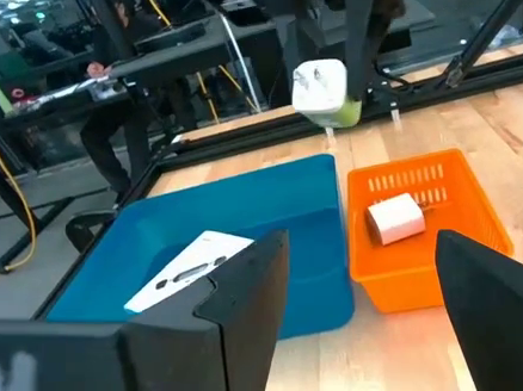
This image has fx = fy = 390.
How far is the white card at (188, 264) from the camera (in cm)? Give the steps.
Physical size ~ 12.3 cm
Endpoints: (127, 308), (231, 235)
Size in the image = sqrt((231 - 127)**2 + (308 - 235)**2) = 127 px
Depth = focal length * physical size / size in the image = 390 * 12.3 / 127 = 37.8 cm
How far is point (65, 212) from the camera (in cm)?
256.2
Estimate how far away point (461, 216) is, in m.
0.37
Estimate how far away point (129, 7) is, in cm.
244.3
